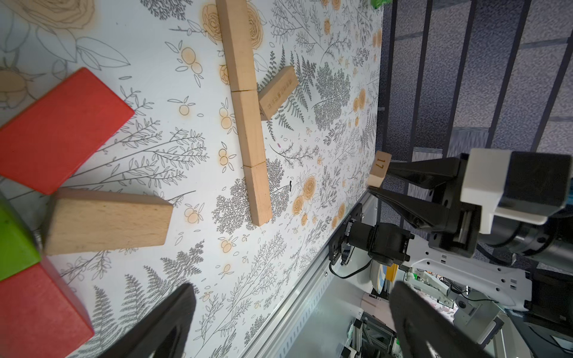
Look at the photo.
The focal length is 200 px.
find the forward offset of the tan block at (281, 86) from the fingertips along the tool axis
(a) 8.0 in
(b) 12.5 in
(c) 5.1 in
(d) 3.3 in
a
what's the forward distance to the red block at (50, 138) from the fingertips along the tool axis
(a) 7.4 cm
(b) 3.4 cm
b
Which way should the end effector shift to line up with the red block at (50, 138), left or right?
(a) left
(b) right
a
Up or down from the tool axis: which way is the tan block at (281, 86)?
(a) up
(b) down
a
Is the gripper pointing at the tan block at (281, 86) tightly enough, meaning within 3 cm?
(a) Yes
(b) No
b
